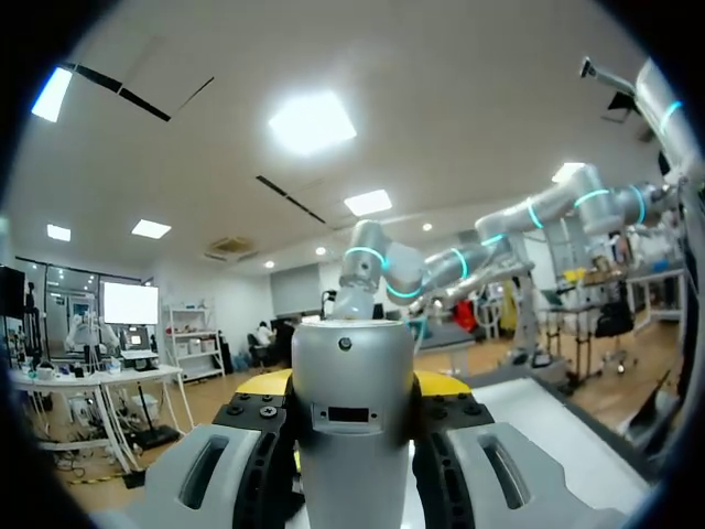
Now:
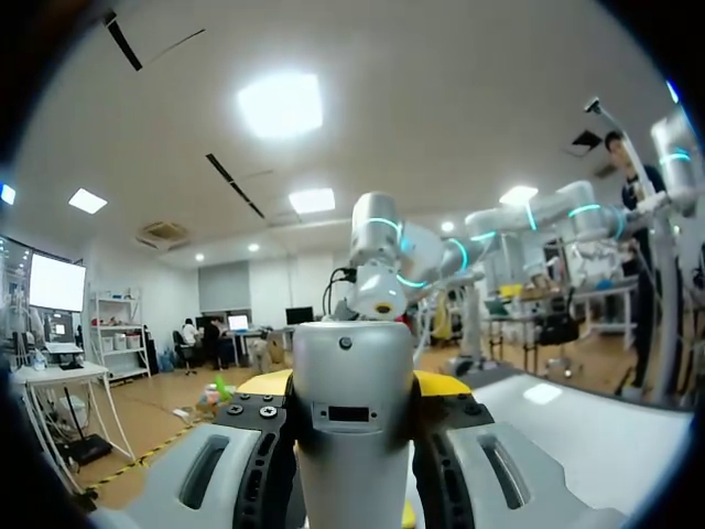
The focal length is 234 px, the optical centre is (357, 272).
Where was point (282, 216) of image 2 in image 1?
[343, 219]
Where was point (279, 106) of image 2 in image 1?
[310, 126]
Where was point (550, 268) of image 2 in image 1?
[613, 247]
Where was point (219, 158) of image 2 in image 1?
[269, 177]
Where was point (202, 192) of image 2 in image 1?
[261, 208]
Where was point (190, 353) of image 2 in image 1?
[264, 353]
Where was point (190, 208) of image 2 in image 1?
[252, 223]
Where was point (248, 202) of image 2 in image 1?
[306, 211]
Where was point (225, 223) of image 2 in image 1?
[289, 232]
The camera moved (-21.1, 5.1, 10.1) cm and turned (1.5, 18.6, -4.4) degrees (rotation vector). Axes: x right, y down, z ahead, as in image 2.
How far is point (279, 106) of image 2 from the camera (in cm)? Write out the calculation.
Same point in image 1: (310, 126)
Lens distortion: too large to triangulate
Estimated depth ~ 138.0 cm
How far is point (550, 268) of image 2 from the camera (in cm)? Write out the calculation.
Same point in image 1: (613, 247)
Lens distortion: too large to triangulate
Estimated depth ~ 415.8 cm
